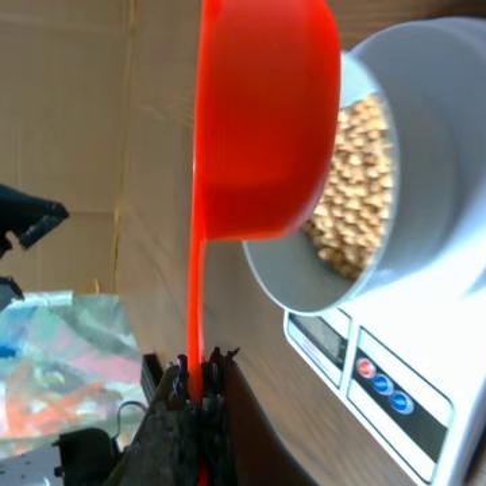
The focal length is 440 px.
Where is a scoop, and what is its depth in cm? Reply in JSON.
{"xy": [267, 62], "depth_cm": 9.0}
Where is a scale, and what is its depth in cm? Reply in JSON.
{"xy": [412, 351], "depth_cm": 22.2}
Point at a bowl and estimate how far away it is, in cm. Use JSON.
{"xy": [300, 282], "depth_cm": 23.3}
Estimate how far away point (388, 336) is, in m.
0.237
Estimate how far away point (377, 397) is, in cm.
25.0
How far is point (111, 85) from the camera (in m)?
0.929
